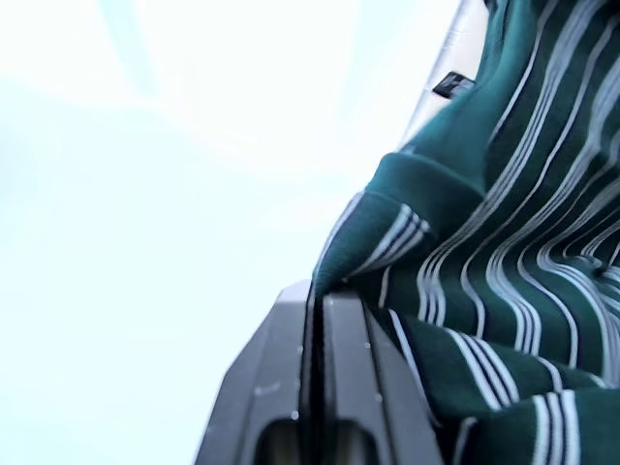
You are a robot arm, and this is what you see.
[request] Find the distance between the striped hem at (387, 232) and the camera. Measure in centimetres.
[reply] 8.6
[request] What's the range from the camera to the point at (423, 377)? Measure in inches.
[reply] 3.0
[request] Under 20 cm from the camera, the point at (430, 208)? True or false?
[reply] True
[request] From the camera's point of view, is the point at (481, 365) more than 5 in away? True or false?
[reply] False
